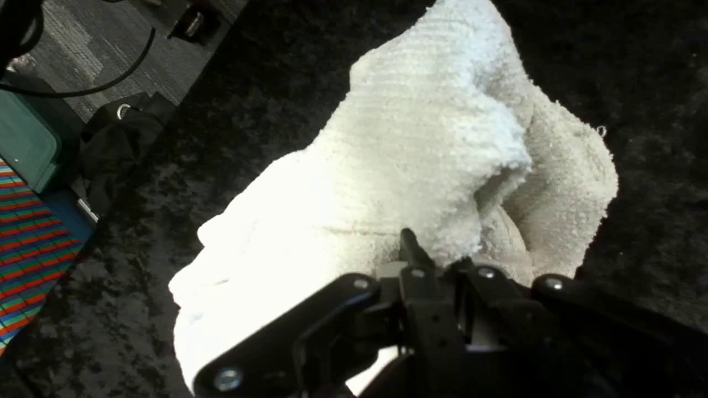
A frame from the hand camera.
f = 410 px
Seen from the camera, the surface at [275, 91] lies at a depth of 0.210 metres.
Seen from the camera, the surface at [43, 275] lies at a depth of 1.024 metres.
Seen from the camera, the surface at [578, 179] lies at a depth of 0.153 metres.
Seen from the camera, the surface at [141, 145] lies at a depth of 1.178 metres.
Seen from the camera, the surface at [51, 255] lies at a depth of 1.083 metres.
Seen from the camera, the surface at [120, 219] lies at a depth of 0.249 metres.
